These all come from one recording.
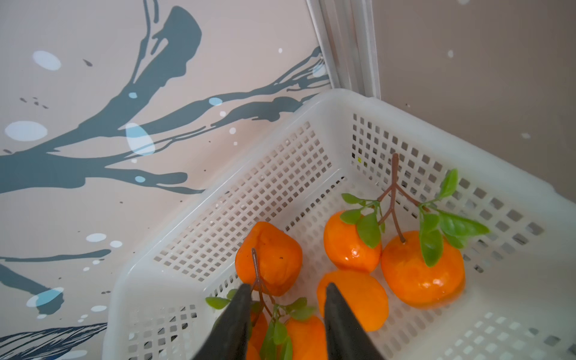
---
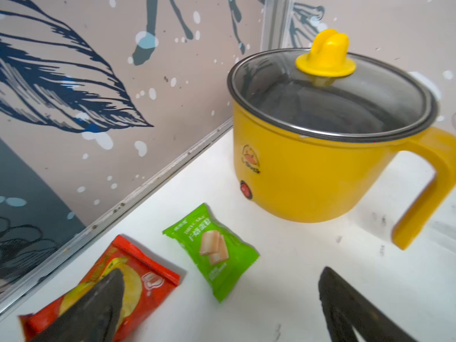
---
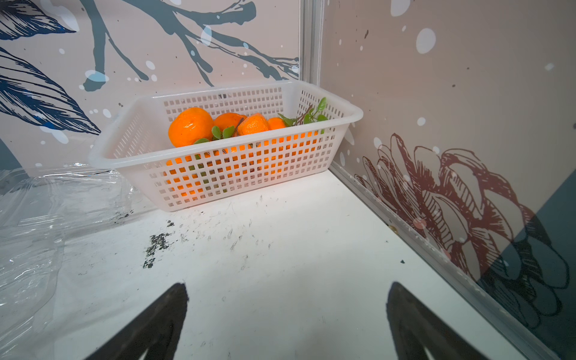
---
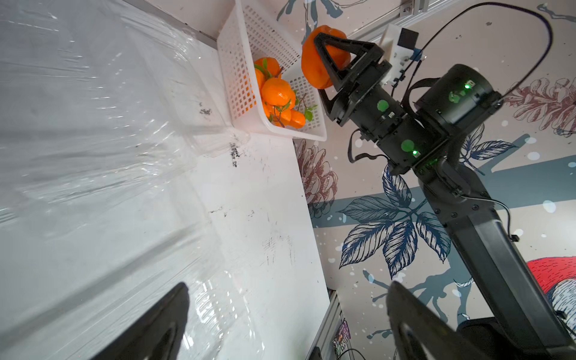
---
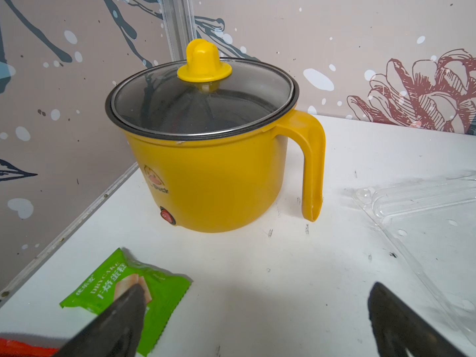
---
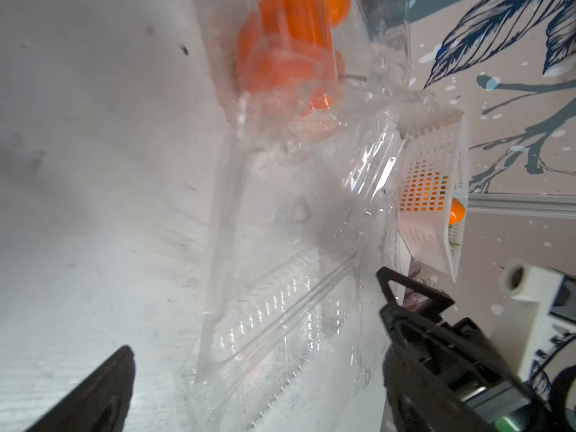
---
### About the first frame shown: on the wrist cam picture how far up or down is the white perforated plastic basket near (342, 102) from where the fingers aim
up by 5.7 centimetres

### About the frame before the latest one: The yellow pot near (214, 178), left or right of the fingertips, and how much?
left by 3.3 centimetres

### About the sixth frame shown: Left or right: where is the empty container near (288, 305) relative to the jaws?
right

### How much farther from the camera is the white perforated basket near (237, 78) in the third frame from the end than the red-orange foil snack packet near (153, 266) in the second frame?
21.1 centimetres

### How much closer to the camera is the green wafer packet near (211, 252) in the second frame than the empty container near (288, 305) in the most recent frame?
10.4 centimetres

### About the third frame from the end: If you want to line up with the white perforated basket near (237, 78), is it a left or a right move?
left

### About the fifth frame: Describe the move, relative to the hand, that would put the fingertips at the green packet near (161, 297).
left by 7.7 centimetres, down by 8.2 centimetres, forward by 5.4 centimetres

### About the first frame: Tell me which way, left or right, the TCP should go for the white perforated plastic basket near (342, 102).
right

